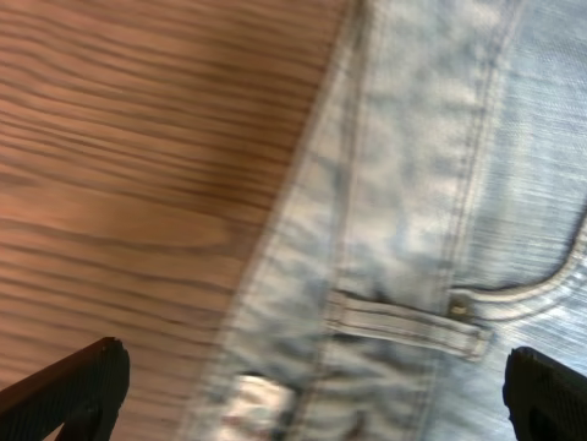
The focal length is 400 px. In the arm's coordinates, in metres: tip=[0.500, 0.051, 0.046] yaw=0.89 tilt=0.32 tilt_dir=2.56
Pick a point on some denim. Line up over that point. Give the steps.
Denim: pixel (487, 228)
Where the gripper would land: (321, 296)
Error right in the picture ≈ 0.058 m
Error up in the picture ≈ 0.025 m
Picture right, in the arm's axes = (cos(yaw), sin(yaw)) = (cos(0.89), sin(0.89)) = (0.629, 0.777)
Picture up, in the arm's axes = (-sin(yaw), cos(yaw)) = (-0.777, 0.629)
Move = error right · picture right + error up · picture up = 0.058 · (0.629, 0.777) + 0.025 · (-0.777, 0.629) = (0.017, 0.061) m
Target = tip + move = (0.500, 0.051) + (0.017, 0.061) = (0.517, 0.112) m
Distance to move = √(0.017² + 0.061²) = 0.063 m
Lined up before moving (within 0.02 m)? 0.063 ≥ 0.02, so no
